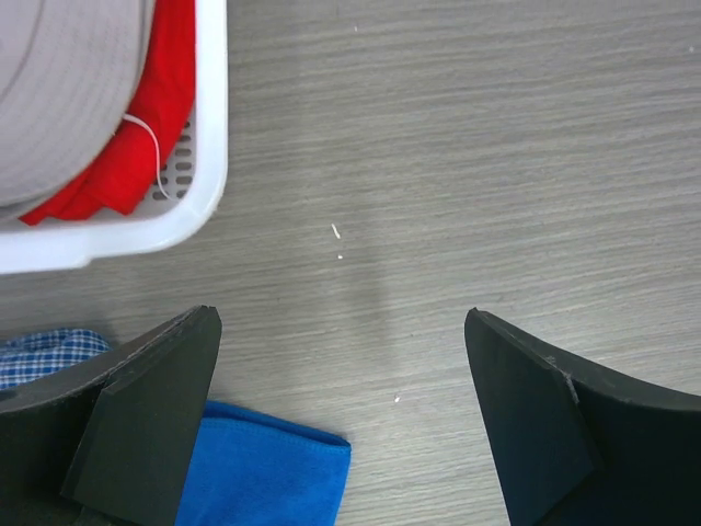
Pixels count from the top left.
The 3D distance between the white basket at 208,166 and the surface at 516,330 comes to 14.0 cm.
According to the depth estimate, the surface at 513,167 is 30.1 cm from the camera.
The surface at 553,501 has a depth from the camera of 8.8 cm.
